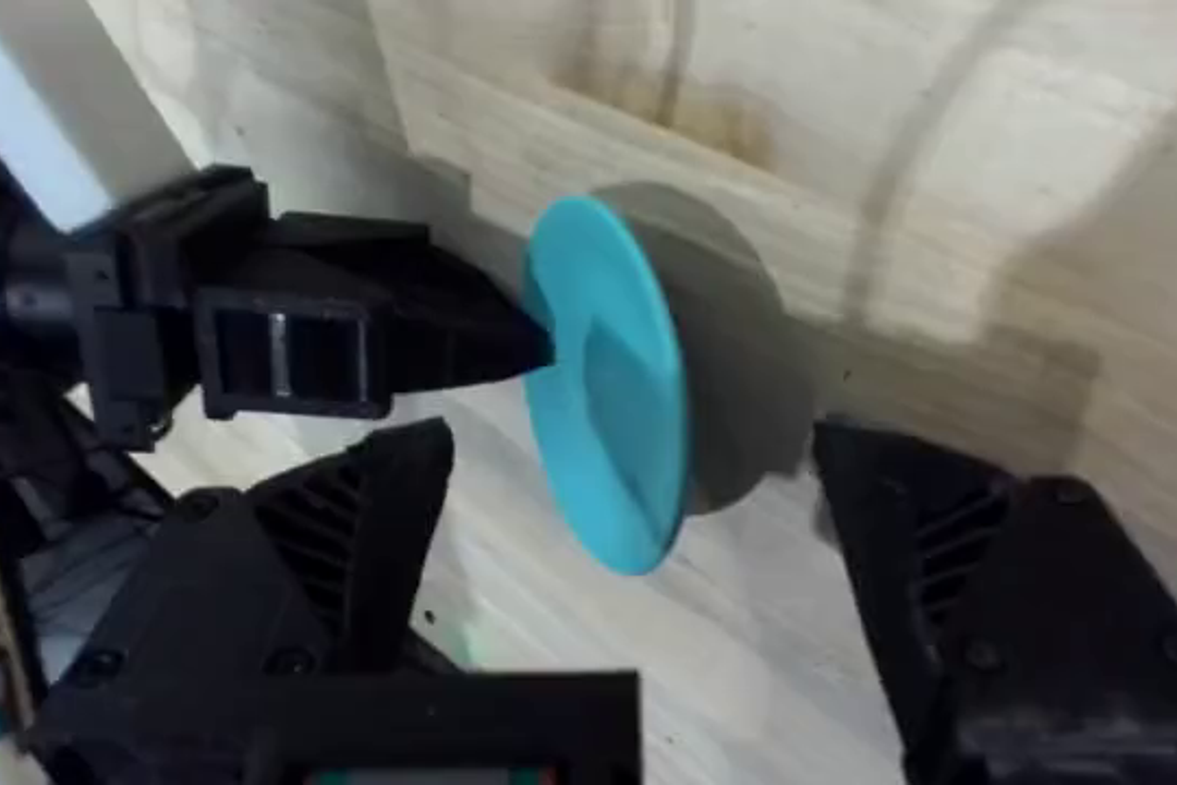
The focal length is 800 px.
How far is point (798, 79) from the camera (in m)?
0.21
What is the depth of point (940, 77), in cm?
18.6
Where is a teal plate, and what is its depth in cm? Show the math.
Pixel: (609, 400)
Endpoints: (572, 200), (640, 573)
Apparent span = √((640 - 572)² + (573 - 200)²) = 379 px
Real span ≈ 11.0 cm
Depth = focal length × real span / apparent span = 800 × 11.0 / 379 = 23.2 cm
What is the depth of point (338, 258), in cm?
27.1
